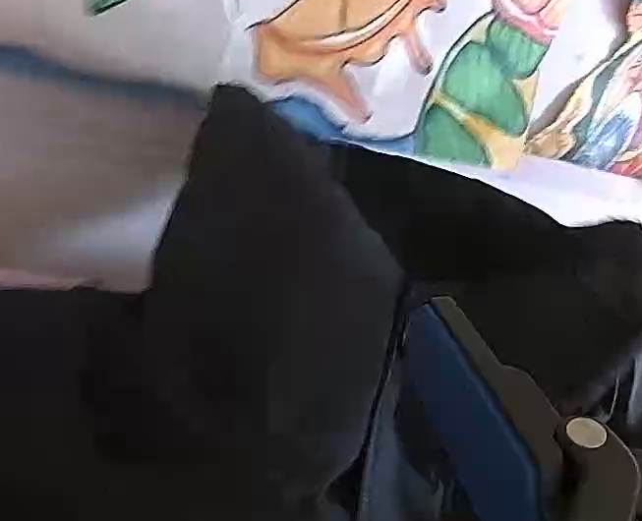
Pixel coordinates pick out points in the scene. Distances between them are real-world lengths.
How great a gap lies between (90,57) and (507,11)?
16.6 cm

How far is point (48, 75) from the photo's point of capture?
0.19 m

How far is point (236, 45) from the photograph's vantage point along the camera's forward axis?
194mm

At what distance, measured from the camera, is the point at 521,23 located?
23.4cm

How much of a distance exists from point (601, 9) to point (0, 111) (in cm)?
26.9

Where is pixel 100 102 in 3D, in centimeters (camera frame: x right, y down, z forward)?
(-8.0, -5.7, 20.4)

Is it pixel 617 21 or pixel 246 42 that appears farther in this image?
pixel 617 21

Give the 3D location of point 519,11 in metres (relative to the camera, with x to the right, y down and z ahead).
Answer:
(0.088, -0.097, 0.228)

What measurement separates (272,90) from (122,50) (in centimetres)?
5.7

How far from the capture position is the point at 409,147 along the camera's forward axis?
0.845ft

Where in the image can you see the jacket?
[252, 260]

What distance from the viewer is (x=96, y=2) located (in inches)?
6.48

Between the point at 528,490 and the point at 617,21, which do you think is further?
the point at 617,21

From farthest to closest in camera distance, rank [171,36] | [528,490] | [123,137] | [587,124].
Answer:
[587,124] → [123,137] → [171,36] → [528,490]

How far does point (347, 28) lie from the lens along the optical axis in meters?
0.20

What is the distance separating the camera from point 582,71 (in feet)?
0.91

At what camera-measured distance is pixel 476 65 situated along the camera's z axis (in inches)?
9.45

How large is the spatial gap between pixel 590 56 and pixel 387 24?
0.13 metres
